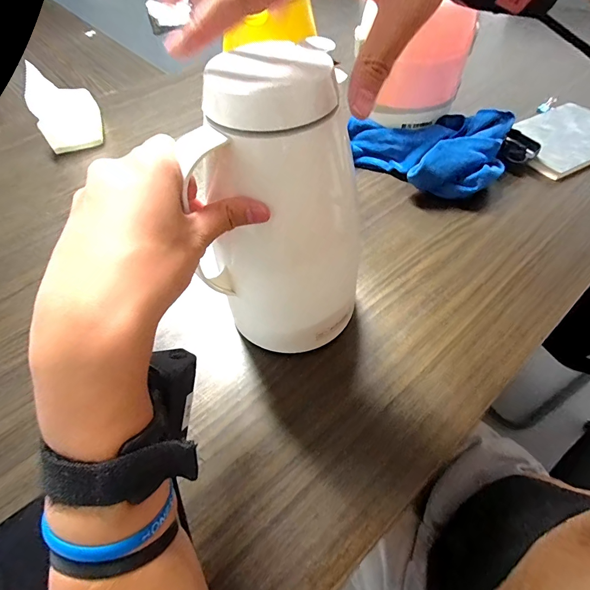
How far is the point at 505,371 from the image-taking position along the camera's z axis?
363mm

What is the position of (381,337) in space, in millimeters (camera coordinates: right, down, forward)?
(101, 50, 396)

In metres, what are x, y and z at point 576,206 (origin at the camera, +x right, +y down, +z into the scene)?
(0.431, -0.135, 0.516)

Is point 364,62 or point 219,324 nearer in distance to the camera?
point 364,62

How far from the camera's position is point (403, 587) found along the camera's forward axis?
1.345ft

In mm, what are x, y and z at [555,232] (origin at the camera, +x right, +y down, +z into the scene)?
(378, -91, 490)

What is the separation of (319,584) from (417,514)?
25.6 centimetres

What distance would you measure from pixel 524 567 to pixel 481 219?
419mm

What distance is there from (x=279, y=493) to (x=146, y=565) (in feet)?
0.521

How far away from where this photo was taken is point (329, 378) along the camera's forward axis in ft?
1.201

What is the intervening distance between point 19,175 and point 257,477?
66.2 centimetres

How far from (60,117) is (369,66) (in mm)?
683

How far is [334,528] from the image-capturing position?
290 mm

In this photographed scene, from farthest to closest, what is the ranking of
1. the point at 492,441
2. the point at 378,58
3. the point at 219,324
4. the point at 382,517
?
the point at 492,441 > the point at 219,324 > the point at 382,517 > the point at 378,58

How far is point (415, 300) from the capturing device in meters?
0.421

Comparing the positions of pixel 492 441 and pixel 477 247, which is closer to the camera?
pixel 477 247

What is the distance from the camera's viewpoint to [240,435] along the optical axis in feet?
1.112

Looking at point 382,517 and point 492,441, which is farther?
point 492,441

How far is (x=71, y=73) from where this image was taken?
2.916 feet

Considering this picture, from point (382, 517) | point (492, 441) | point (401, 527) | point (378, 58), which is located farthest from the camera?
point (492, 441)

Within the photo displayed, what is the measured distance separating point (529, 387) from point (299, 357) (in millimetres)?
1045

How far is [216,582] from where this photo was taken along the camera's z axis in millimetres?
268

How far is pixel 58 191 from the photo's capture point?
1.885 feet
